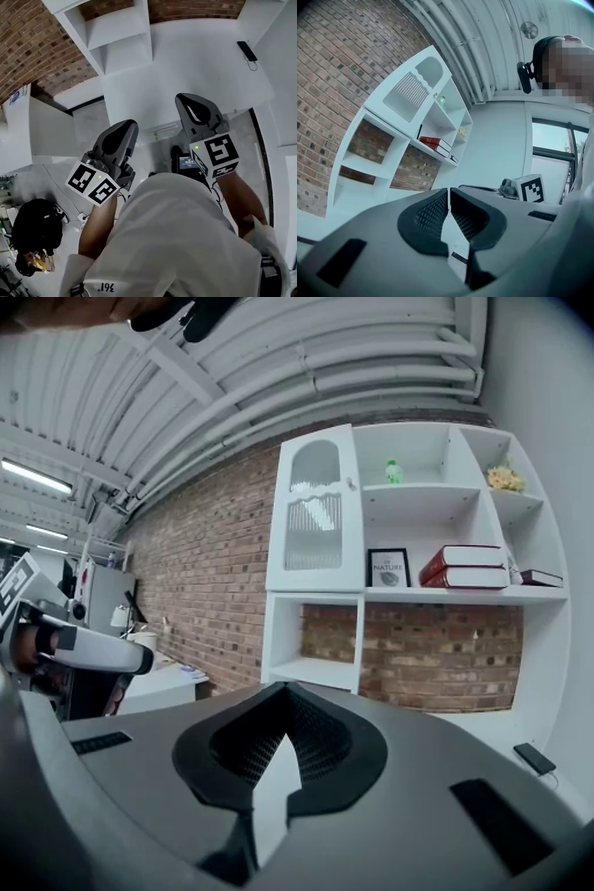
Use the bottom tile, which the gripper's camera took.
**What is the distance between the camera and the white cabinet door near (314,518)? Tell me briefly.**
It's about 52.1 cm away.

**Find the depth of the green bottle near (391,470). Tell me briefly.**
Somewhere near 52.6 cm.

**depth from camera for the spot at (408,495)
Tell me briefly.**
I'd estimate 46.2 cm.

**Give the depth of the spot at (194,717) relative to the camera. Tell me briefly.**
I'd say 5.9 cm.

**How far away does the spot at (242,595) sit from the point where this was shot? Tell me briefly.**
Estimated at 98.8 cm.

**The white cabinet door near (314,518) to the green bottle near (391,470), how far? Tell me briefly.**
They're about 36.5 cm apart.

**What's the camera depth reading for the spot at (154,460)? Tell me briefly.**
Estimated at 115.2 cm.

